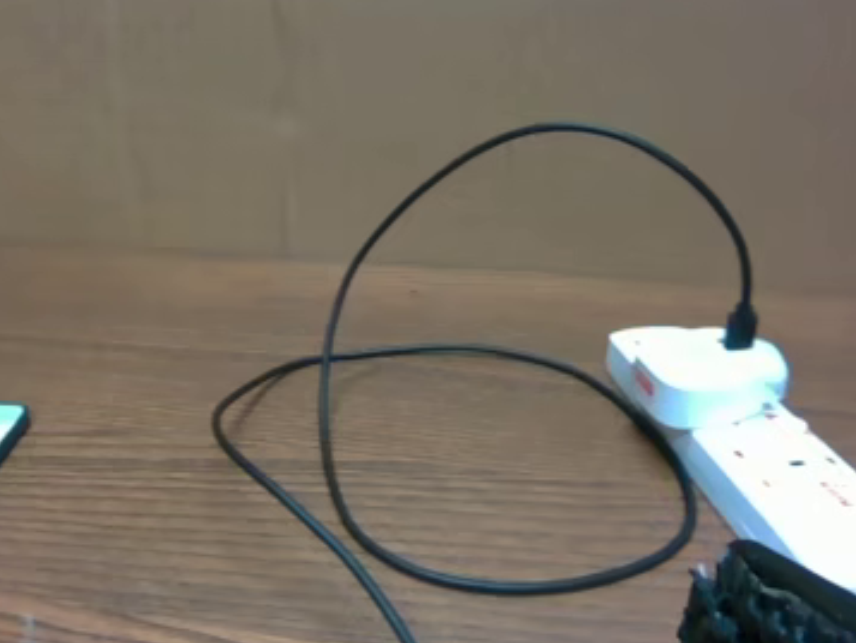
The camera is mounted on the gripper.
Question: find the forward offset of the socket located at [799, 493] from the fingertips along the gripper's axis
Give it in mm. Roughly is fine.
Answer: 199 millimetres

Question: Is the socket located at [799, 493] on the left or right of the gripper as seen in the photo?
Answer: right

